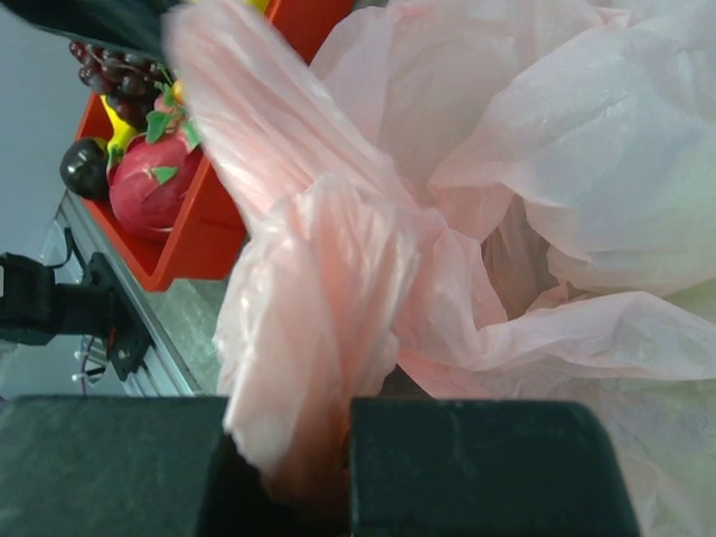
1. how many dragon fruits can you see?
there's just one dragon fruit.
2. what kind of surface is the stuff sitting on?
a grey tabletop with a metal edge
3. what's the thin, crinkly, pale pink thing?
it's a plastic bag.
4. Distance of the dragon fruit at pixel [151, 185] relative to the surface at [100, 357] (mm)? Use a full sentence.
The vector from the surface at [100, 357] to the dragon fruit at pixel [151, 185] has a length of 313 mm.
